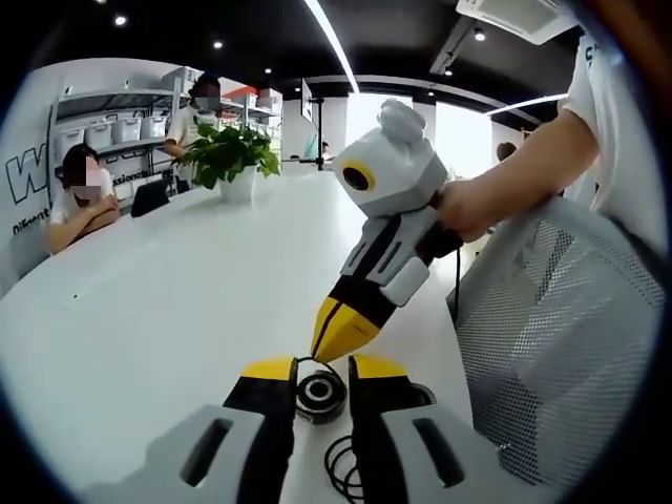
estimated depth of the silver metal wheel near (320, 395): 14 cm.
the spot at pixel (154, 254) depth (from camera): 36 cm.
sensor-to-spot at pixel (186, 201) distance: 82 cm.
distance from camera to the spot at pixel (323, 79): 397 cm.
the silver metal wheel near (320, 395) distance from the spot at pixel (188, 386): 12 cm.
